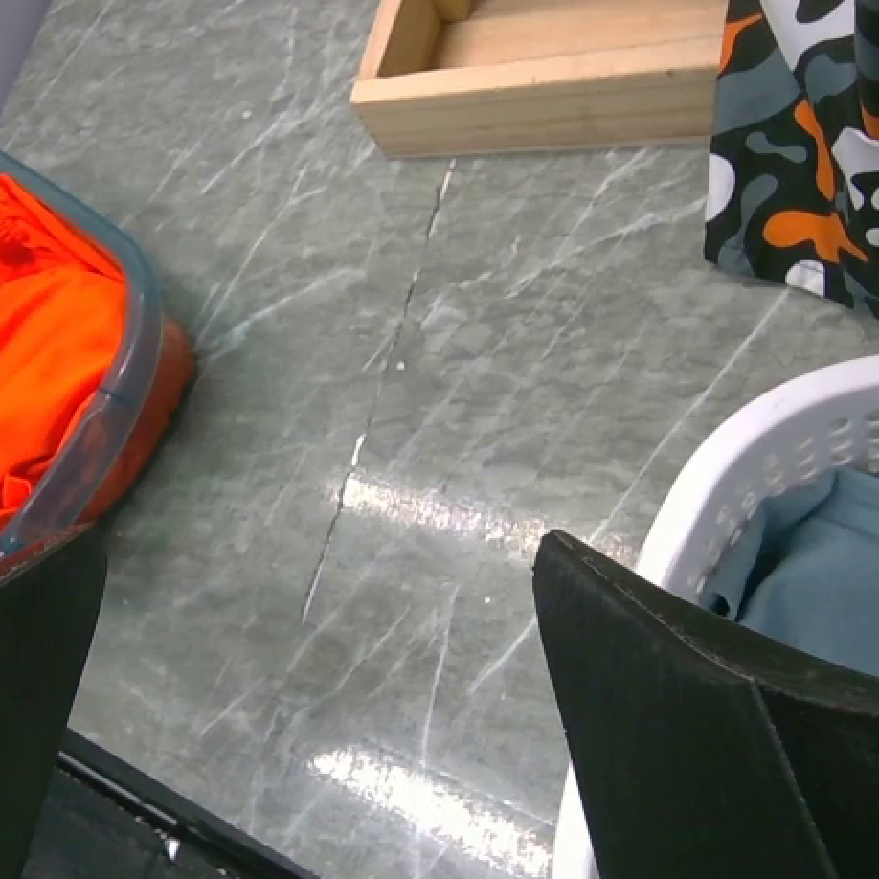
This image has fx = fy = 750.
Which way is the white basket at (837, 416), left or right of the gripper jaws?
A: right
B: left
-> A
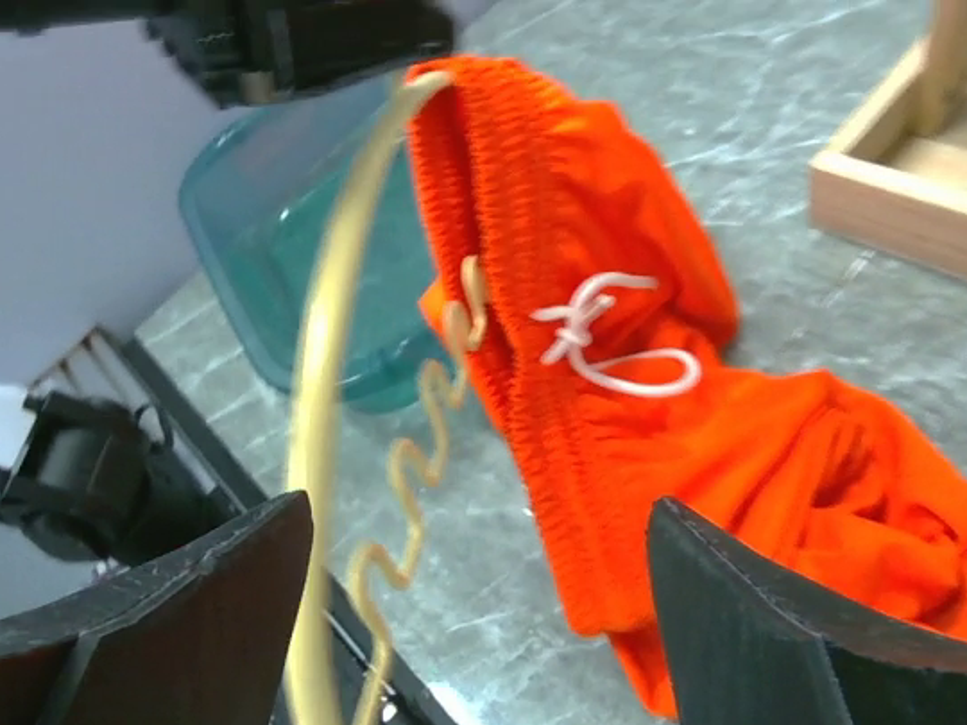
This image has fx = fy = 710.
Which way is the white drawstring at (590, 303), left or right of the gripper jaws?
A: right
B: left
-> A
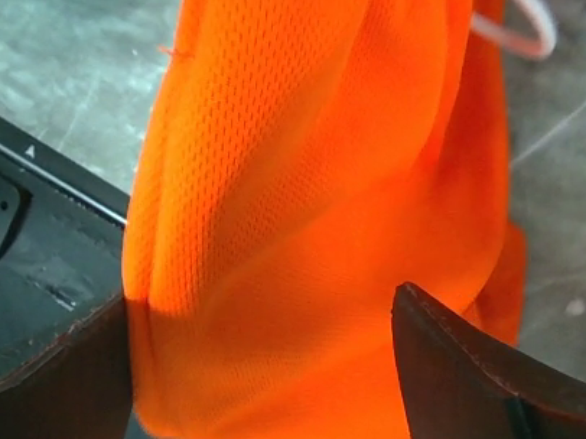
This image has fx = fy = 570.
Which way is the white drawstring at (528, 48), left or right of the gripper jaws?
A: right
B: left
-> A
